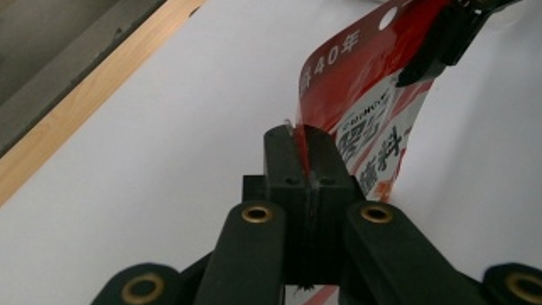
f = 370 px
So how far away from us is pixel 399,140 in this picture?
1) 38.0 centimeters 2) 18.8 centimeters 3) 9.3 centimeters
2)
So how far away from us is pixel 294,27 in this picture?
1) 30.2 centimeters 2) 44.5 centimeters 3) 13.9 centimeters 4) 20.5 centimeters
2)
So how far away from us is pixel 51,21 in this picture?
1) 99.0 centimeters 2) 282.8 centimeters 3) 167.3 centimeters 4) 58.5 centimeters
3)
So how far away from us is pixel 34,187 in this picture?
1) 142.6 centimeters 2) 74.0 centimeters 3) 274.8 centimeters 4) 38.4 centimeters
4)
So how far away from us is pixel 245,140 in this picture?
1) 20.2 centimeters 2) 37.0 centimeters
2)
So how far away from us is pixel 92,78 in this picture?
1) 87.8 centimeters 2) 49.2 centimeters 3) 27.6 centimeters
2)
